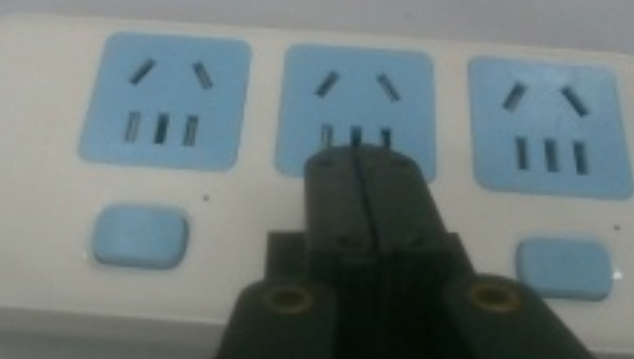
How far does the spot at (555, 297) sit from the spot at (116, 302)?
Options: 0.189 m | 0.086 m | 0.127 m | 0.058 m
0.086 m
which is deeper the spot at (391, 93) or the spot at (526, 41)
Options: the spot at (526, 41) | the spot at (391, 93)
the spot at (526, 41)
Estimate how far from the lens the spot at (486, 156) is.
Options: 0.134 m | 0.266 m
0.134 m
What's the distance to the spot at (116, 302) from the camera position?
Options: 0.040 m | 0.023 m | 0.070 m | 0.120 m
0.120 m
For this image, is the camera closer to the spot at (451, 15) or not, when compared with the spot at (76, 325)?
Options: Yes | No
No
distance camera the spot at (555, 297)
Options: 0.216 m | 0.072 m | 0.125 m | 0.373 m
0.125 m
